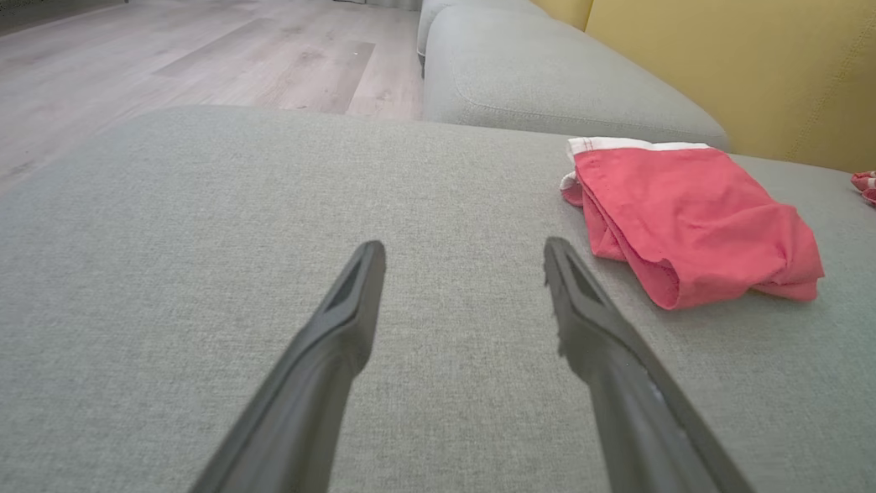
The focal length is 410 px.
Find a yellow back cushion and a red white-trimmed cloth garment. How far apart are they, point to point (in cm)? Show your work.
Yellow back cushion: pixel (821, 44), depth ≈ 65.4 cm
Red white-trimmed cloth garment: pixel (684, 217), depth ≈ 28.0 cm
Gap across the image ≈ 53.0 cm
Depth gap = 65.4 − 28.0 = 37.4 cm
Total distance = √(gap across the image² + depth gap²) = √(53.0² + 37.4²) = 64.9 cm
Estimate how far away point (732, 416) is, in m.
0.211
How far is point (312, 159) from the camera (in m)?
0.357
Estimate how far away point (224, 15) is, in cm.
240.8
